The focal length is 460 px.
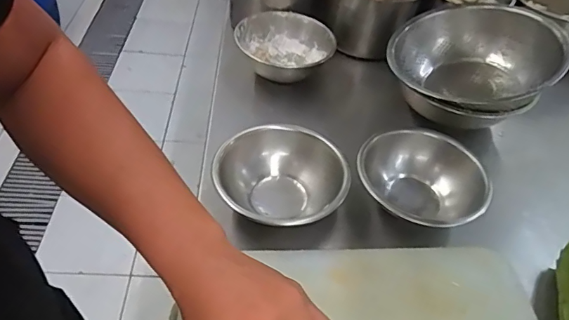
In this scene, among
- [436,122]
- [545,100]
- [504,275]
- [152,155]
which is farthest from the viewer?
[545,100]

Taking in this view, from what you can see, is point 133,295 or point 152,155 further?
point 133,295

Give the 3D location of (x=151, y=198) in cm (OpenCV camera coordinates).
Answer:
(-9.4, 2.7, 32.6)

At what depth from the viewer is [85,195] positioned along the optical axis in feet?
1.137

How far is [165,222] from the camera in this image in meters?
0.320

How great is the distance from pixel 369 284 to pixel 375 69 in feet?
1.384

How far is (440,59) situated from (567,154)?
26.4 centimetres

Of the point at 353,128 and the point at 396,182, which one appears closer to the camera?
the point at 396,182

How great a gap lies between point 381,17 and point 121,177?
670mm

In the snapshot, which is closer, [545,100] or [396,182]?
[396,182]

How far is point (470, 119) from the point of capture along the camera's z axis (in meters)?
0.653

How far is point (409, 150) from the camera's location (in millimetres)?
590

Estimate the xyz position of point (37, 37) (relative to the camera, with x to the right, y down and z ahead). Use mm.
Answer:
(-178, -88, 333)

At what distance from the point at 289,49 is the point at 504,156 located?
0.377 m

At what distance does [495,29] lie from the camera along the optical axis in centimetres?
71.4

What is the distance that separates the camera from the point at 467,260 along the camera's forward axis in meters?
0.482

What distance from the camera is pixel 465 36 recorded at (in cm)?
72.6

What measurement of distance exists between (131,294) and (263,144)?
1049 mm

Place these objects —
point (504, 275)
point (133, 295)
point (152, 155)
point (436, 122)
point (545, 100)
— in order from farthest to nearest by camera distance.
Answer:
1. point (133, 295)
2. point (545, 100)
3. point (436, 122)
4. point (504, 275)
5. point (152, 155)

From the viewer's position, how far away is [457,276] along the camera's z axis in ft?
1.545

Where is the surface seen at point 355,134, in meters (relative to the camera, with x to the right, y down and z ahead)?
(0.123, -0.044, 0.795)

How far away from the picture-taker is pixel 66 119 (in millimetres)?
338

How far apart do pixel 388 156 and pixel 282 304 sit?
1.139 feet
